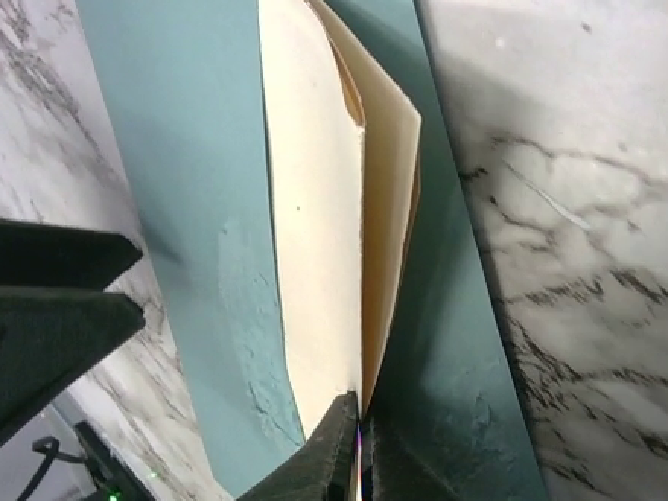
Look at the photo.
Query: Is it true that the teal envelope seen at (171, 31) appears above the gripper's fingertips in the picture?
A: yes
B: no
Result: A
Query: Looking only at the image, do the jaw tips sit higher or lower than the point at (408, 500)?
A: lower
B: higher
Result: B
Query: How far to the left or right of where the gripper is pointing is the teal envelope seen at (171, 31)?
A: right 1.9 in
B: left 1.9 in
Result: B
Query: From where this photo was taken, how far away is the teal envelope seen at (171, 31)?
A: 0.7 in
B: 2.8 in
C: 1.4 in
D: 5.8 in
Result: D
